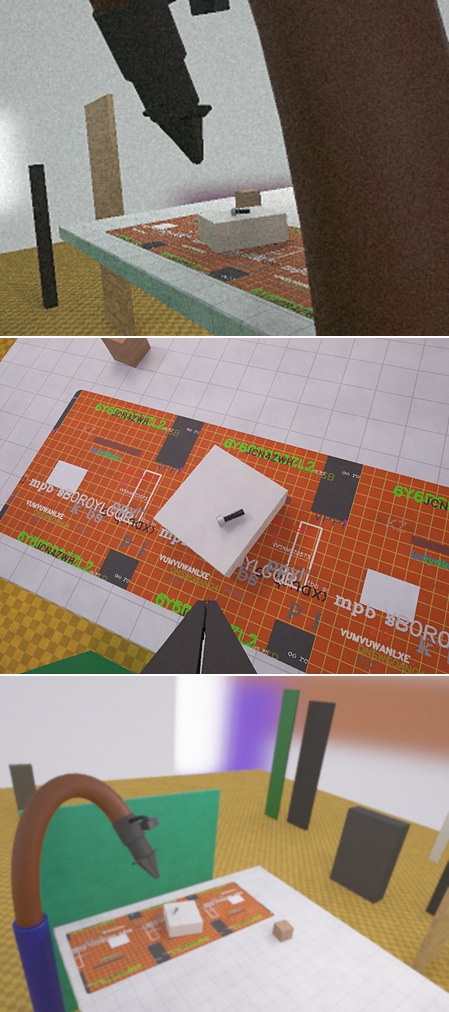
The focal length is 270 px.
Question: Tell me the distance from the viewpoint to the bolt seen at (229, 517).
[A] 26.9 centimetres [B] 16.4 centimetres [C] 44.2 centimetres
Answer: [A]

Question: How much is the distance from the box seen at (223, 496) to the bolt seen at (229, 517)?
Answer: 2.8 centimetres

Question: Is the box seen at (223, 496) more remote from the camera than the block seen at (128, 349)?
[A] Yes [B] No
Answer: [B]

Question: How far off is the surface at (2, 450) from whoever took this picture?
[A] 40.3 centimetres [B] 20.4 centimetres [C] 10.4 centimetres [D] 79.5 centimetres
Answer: [A]

